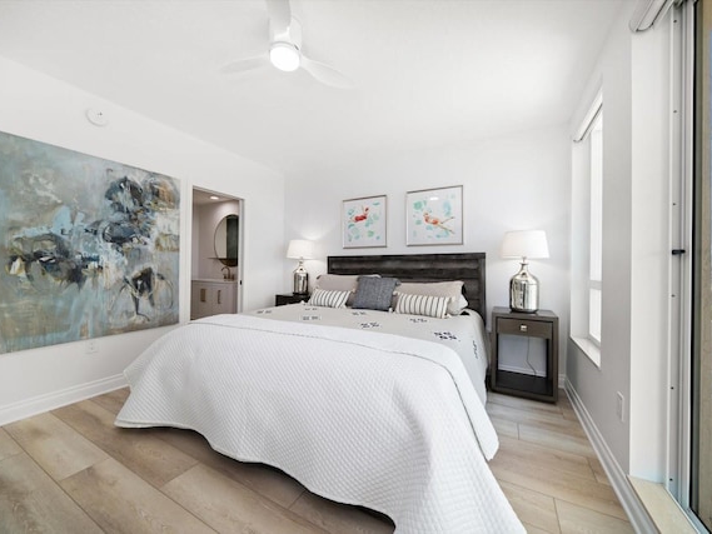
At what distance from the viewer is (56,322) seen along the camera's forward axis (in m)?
2.27

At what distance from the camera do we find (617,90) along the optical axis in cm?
149

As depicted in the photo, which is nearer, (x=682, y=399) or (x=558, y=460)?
(x=682, y=399)

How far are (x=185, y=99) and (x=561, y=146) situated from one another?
3385 mm

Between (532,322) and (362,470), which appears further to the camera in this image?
(532,322)

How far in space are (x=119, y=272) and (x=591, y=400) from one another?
151 inches

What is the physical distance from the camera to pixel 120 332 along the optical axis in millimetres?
2636

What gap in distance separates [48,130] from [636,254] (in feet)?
12.6

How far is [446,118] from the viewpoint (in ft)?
8.57

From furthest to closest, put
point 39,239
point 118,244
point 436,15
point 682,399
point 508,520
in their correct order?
1. point 118,244
2. point 39,239
3. point 436,15
4. point 682,399
5. point 508,520

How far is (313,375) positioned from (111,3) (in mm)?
2200

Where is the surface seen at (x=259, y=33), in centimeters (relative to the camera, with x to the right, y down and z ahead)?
(-57, -139, 172)

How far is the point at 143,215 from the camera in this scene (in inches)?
108

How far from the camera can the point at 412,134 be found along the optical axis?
295 cm

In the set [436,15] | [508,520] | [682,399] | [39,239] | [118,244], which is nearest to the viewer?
[508,520]

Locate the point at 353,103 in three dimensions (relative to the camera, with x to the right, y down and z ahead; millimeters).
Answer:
(-17, -1379, 2408)

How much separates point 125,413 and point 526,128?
3.95 metres

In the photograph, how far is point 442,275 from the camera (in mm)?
3022

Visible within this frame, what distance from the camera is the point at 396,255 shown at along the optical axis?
3321 millimetres

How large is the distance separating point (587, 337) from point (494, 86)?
2166 mm

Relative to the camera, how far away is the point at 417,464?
1.06 meters

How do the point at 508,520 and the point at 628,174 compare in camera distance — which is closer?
the point at 508,520

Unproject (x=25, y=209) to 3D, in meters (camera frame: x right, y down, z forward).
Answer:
(-2.35, -0.41, 2.10)
